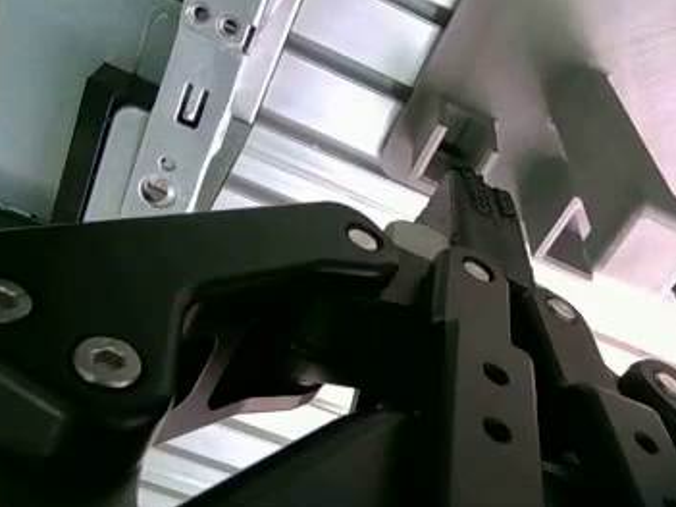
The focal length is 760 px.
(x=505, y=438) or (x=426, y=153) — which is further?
(x=426, y=153)

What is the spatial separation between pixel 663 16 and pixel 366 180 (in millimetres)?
158

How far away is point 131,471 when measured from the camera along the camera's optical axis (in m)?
0.08

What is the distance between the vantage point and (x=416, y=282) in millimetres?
122

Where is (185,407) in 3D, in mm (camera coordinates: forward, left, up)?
(101, 20, -20)

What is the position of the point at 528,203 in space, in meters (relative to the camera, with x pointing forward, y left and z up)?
(0.372, -0.095, 0.025)

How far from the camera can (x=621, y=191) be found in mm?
240

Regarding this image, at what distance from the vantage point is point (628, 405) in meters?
0.10

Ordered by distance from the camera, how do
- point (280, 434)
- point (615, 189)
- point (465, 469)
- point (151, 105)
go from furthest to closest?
point (280, 434) > point (615, 189) > point (151, 105) > point (465, 469)

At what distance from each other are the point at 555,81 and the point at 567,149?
4.2 cm

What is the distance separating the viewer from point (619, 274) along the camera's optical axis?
0.23 meters

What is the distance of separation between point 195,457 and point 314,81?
269mm

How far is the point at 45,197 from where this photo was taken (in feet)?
0.73

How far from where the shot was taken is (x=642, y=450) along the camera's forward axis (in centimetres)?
9.0

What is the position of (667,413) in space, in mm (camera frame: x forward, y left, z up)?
(111, -50, -24)

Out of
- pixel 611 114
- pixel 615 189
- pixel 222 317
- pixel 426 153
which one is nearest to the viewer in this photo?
pixel 222 317

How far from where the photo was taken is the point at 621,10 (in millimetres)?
324

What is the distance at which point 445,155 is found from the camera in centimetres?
34.9

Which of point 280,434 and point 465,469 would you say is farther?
point 280,434

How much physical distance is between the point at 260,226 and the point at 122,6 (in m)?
0.11

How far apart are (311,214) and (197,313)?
0.099ft

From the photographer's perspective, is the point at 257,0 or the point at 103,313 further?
the point at 257,0

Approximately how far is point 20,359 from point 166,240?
0.03 m
